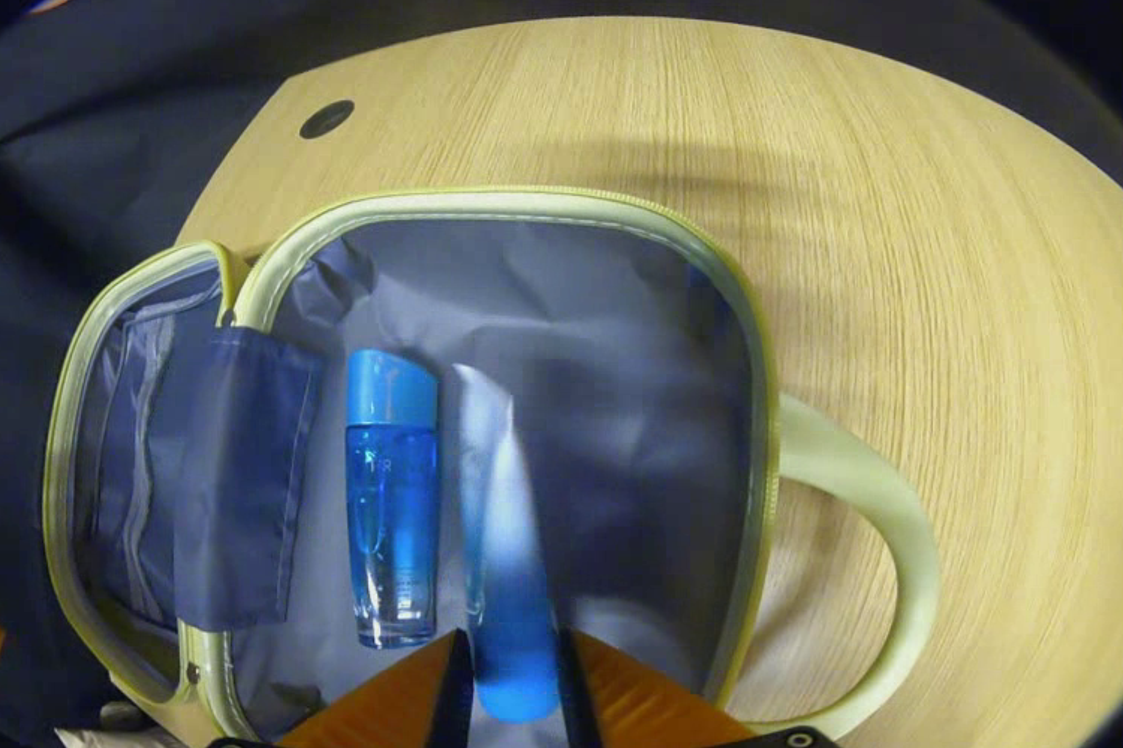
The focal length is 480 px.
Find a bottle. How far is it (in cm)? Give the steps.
Pixel: (391, 492)
Endpoints: (348, 499), (440, 499)
Span in pixels = 440 - 348 = 92 px
Real span ≈ 4.0 cm
Depth = focal length * real span / span in pixels = 480 * 4.0 / 92 = 20.9 cm
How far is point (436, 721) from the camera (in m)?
0.091
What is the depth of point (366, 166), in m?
0.288
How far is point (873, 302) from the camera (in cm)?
17.4
